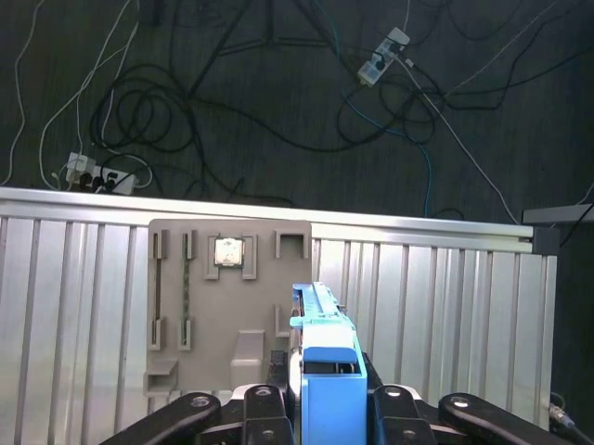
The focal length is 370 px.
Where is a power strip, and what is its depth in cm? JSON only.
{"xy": [374, 69], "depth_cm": 133.6}
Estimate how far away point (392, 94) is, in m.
1.343
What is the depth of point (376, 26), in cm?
134.0
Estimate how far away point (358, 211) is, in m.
1.325
